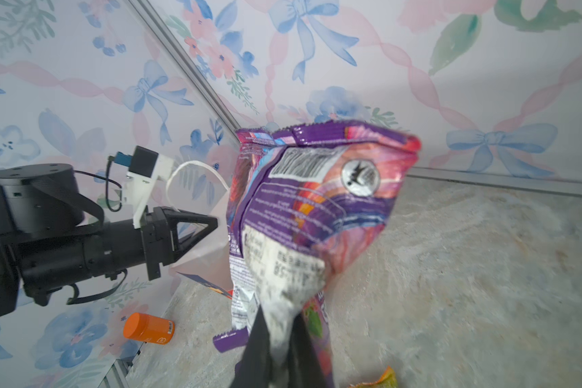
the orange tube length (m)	0.117
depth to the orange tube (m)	0.541
